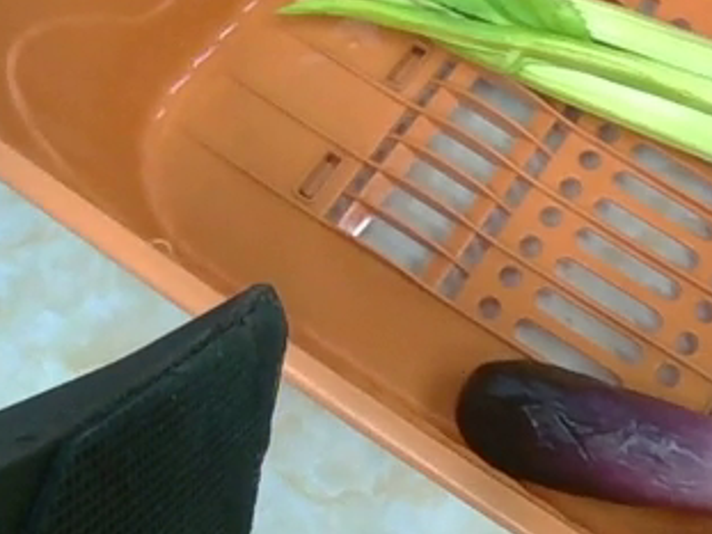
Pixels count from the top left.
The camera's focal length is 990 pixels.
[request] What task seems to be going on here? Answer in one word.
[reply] Sorting
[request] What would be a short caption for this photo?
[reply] Vegetables in a plastic basket
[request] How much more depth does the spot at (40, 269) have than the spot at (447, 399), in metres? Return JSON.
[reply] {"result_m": 0.064}
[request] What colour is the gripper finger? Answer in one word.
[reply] Black
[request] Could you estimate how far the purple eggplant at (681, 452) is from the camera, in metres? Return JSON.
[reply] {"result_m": 0.349}
